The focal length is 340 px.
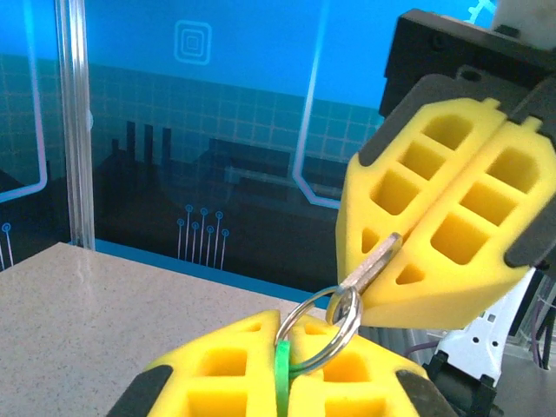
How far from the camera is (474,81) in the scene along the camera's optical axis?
102 millimetres

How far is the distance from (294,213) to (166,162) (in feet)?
0.998

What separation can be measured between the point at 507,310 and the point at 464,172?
37.8cm

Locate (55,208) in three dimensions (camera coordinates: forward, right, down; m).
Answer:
(0.756, -0.503, 0.000)

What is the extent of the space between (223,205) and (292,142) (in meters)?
0.208

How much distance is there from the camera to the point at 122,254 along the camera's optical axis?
0.820 m

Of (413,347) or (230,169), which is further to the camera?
(230,169)

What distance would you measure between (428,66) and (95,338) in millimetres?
600

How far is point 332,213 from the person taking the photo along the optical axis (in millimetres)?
700

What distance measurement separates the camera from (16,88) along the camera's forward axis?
2.019 ft

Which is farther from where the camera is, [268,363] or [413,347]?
[413,347]

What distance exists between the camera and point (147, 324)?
0.583m

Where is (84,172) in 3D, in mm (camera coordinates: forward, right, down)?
(774, -445, -82)

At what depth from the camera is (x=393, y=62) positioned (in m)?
0.126

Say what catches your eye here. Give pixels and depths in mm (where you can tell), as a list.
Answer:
- flat silvery key blade (369, 265): 80 mm
- thin silvery keyring (300, 307)

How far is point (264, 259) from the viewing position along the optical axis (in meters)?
0.766

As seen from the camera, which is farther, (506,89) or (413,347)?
(413,347)

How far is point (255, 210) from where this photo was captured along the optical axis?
2.408ft
